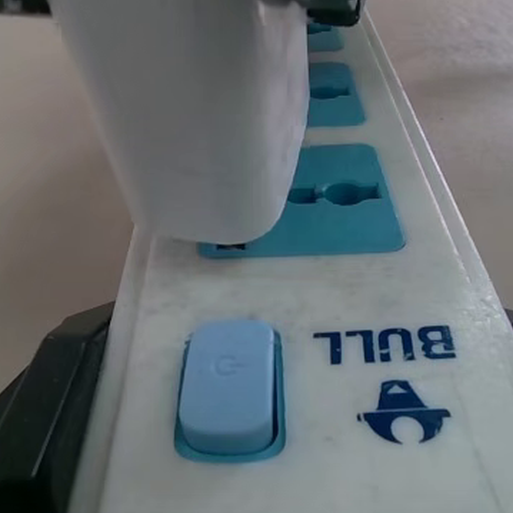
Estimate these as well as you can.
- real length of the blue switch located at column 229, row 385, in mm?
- 18 millimetres
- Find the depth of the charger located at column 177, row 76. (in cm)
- 6 centimetres
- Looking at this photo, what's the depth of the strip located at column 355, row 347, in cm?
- 7 centimetres
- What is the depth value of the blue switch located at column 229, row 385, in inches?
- 3 inches
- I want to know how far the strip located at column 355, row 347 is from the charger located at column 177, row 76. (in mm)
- 40 millimetres
